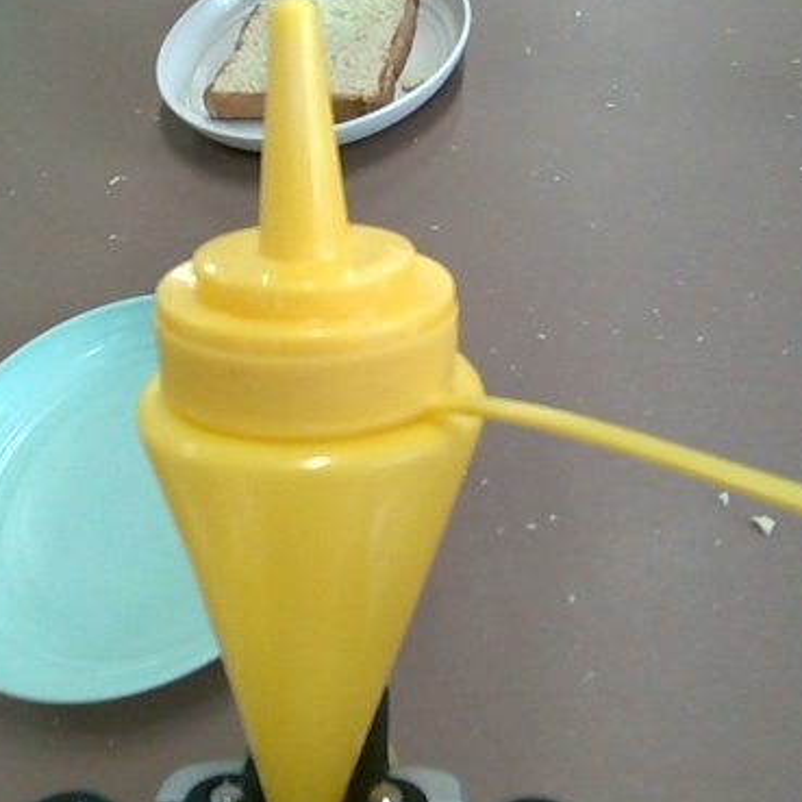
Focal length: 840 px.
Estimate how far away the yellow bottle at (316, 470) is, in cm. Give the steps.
True span: about 3.4 cm
Endpoints: (173, 512), (479, 423)
Apparent span = sqrt((479 - 173)^2 + (512 - 423)^2) = 319 px
Distance from the camera = focal length * true span / apparent span = 840 * 3.4 / 319 = 9.0 cm
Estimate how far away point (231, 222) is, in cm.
47.4
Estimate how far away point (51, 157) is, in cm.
53.4
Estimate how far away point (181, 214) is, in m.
0.484
